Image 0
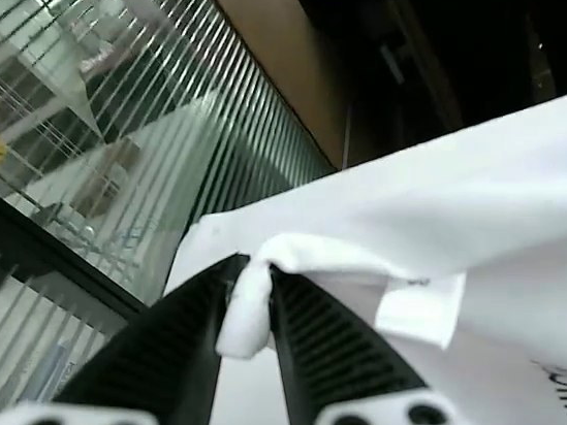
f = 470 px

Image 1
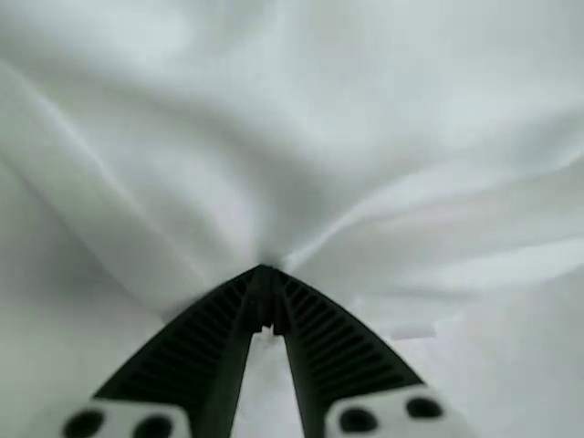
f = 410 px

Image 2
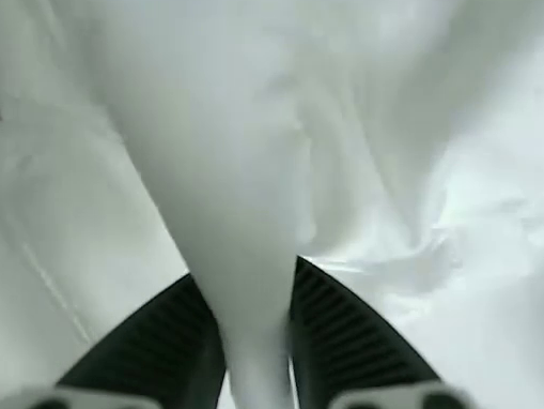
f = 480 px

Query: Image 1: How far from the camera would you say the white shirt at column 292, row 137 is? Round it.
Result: roughly 13 centimeters
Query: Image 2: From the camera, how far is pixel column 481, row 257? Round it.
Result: roughly 16 centimeters
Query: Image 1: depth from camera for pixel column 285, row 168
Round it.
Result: roughly 14 centimeters
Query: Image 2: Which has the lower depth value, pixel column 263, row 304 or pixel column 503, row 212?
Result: pixel column 263, row 304
